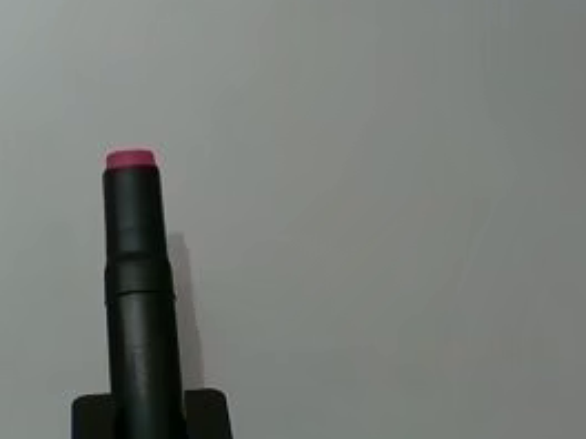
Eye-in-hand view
Measured from the camera, point (43, 87) is 0.261 m away.
The camera is separated from point (251, 18) by 0.285 m.
Point (580, 247) has a depth from the camera of 0.262 m.
By my estimate, point (34, 205) is 0.243 m from the camera.
Seen from the camera, point (376, 200) lies at a depth of 0.260 m.
